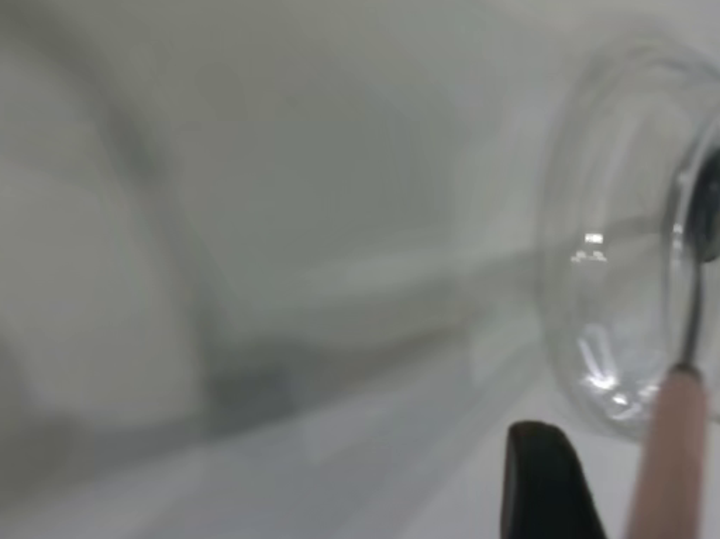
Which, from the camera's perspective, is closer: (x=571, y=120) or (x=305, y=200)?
(x=305, y=200)

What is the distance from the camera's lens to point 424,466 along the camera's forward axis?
0.547 feet

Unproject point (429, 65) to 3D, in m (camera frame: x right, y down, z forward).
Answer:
(0.012, -0.037, 0.156)

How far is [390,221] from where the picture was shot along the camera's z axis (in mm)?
154

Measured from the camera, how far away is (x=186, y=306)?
127mm

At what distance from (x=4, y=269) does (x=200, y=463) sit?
0.042 meters

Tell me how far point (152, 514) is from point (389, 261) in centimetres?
5.9

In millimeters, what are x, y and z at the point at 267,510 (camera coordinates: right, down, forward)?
(-15, 39, 141)

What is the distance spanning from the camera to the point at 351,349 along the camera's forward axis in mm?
150

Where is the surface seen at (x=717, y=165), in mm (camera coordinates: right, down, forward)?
(93, -27, 224)

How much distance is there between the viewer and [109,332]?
0.390ft

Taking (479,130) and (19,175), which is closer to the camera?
(19,175)

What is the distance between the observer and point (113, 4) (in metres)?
0.115

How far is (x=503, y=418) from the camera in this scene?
182mm

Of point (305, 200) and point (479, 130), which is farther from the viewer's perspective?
point (479, 130)

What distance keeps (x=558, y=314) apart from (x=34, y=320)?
0.118 m

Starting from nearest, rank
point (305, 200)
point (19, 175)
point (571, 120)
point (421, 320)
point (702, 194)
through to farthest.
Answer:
point (19, 175) < point (305, 200) < point (421, 320) < point (571, 120) < point (702, 194)

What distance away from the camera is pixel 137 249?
0.120m

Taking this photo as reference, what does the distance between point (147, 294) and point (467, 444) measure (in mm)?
81

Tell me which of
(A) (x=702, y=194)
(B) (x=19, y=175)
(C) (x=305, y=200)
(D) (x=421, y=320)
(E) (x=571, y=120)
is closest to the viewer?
(B) (x=19, y=175)

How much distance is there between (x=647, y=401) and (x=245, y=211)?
0.448ft

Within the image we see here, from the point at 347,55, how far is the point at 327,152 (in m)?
0.016

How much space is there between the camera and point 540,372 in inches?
7.47
